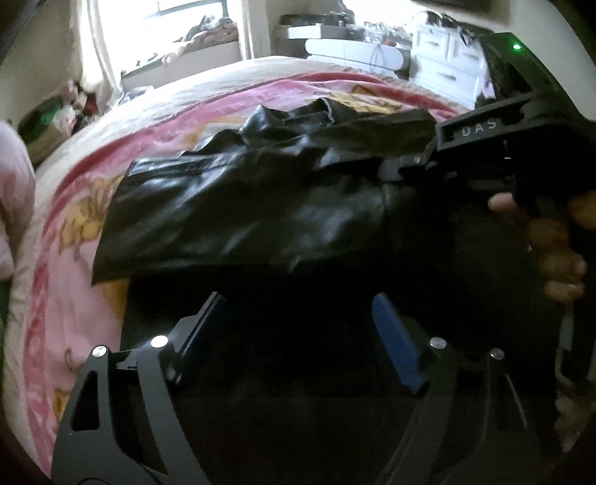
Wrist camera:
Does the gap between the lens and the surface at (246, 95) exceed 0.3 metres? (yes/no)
yes
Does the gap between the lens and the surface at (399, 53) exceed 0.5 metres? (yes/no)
yes
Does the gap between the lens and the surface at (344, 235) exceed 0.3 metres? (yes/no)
no
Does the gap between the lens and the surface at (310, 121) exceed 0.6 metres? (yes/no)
no
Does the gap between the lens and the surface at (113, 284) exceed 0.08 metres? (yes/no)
yes
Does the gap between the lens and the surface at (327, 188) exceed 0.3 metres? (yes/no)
no
